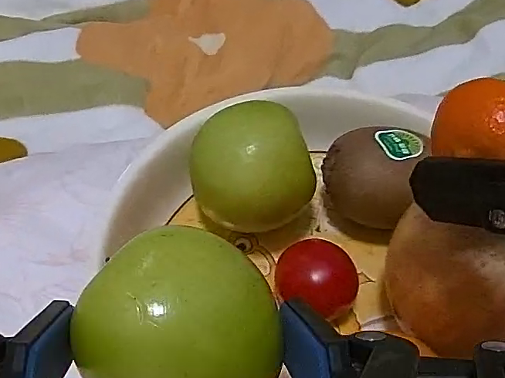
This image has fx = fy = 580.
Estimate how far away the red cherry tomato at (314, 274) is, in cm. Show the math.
True size ≈ 3.4 cm
Edge pixels: (277, 258), (358, 294)
Apparent size = √((358 − 277)² + (294 − 258)²) = 89 px
Depth = focal length × true size ÷ apparent size = 580 × 3.4 ÷ 89 = 22.2 cm
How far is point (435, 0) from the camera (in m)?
0.660
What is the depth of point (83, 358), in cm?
13.3
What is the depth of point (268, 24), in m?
0.626
